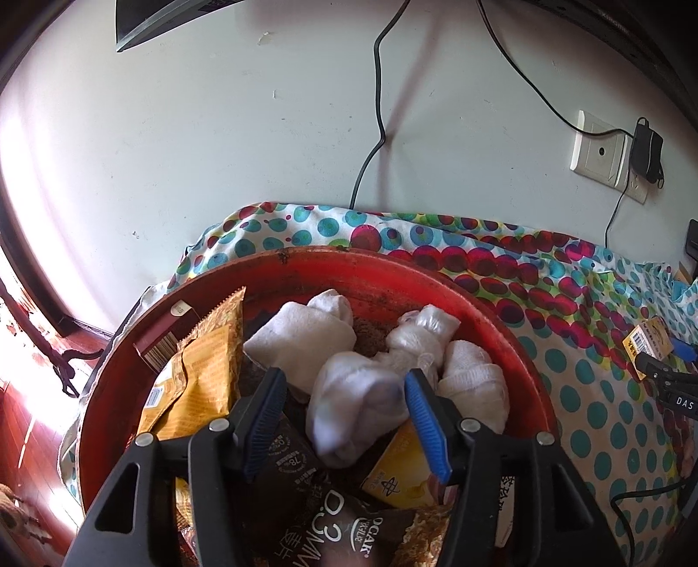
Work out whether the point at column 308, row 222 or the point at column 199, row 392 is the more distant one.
The point at column 308, row 222, by depth.
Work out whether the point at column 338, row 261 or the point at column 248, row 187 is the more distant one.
The point at column 248, row 187, by depth.
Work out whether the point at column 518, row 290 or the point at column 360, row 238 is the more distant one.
The point at column 360, row 238, by depth.
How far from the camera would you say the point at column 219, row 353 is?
I'd estimate 5.1 in.
